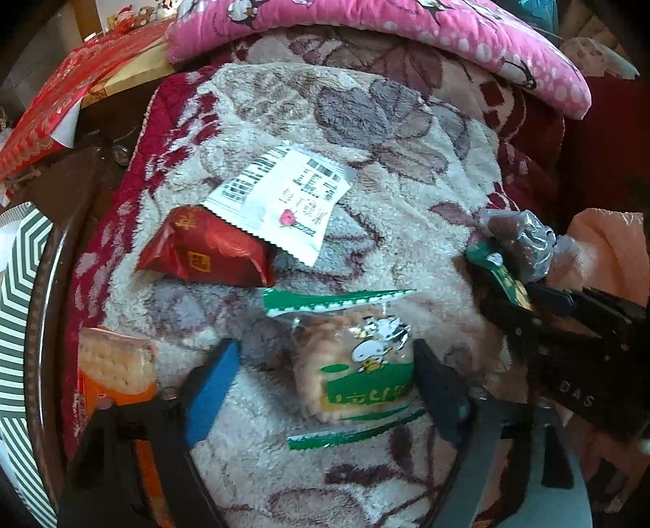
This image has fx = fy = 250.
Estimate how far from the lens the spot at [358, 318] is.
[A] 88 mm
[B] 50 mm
[A]
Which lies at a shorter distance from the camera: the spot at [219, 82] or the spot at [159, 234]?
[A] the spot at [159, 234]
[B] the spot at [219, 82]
[A]
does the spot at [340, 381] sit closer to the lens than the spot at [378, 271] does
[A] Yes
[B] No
[A]
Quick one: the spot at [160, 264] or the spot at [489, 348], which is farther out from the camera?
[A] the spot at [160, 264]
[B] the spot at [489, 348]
[B]
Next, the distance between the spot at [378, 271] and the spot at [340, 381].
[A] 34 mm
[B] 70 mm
[B]
